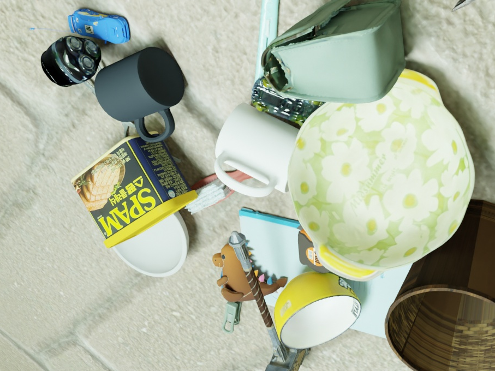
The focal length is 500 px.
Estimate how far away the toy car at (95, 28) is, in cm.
59.5
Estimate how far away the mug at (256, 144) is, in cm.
57.2
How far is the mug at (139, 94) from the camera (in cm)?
60.7
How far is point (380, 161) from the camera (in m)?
0.499
